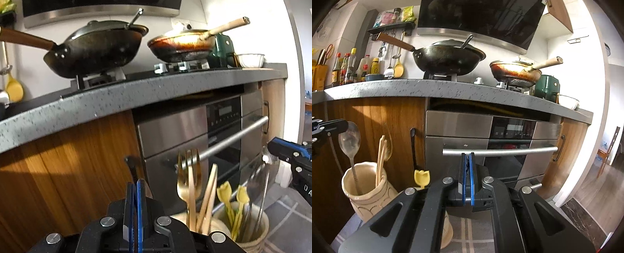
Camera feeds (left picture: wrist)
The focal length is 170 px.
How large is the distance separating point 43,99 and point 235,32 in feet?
4.061

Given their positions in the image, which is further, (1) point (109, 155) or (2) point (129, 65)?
(2) point (129, 65)

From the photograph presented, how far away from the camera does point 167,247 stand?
0.063 m

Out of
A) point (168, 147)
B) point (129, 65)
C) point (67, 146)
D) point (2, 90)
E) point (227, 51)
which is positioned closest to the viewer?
point (67, 146)

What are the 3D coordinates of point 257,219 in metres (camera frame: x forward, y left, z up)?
(0.182, -0.142, -0.119)

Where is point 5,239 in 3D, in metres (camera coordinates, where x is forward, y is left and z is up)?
(0.197, 0.304, -0.227)

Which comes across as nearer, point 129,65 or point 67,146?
point 67,146

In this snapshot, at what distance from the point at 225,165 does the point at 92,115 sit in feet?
1.519

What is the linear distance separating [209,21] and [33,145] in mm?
1395

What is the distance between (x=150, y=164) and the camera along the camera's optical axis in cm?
37.0

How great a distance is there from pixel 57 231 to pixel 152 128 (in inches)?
11.70

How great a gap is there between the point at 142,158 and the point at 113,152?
6.9 centimetres

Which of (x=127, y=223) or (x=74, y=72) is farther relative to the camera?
(x=74, y=72)

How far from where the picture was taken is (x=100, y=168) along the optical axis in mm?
308

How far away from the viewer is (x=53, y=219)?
26.1 centimetres

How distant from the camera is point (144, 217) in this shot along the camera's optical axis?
0.080 metres

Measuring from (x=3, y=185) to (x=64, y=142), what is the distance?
144 millimetres

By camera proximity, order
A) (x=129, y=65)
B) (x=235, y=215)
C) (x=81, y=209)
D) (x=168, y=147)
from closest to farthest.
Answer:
(x=235, y=215) < (x=81, y=209) < (x=168, y=147) < (x=129, y=65)

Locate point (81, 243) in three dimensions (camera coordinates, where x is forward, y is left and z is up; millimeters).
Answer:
(55, 29, -48)

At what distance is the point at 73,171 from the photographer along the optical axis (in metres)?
0.278

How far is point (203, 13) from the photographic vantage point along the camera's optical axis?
114.0cm

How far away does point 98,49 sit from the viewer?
425mm

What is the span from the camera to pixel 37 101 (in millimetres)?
629
